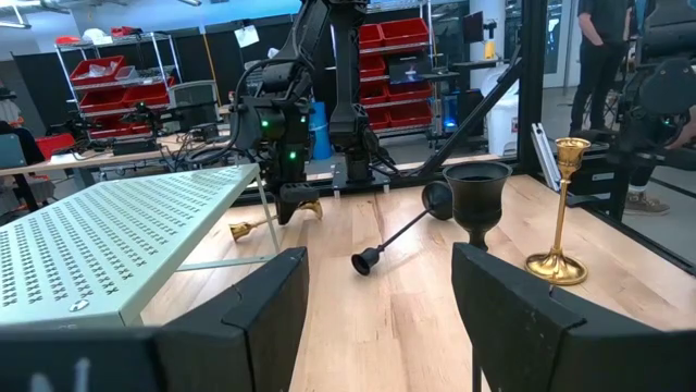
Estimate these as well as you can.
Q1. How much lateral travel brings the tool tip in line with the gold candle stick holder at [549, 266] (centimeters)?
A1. Close to 22.6 centimetres right.

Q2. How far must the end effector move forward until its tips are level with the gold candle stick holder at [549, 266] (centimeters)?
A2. Something like 26.8 centimetres.

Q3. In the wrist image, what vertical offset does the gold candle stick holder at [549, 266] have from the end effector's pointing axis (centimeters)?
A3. Roughly 16.1 centimetres down.

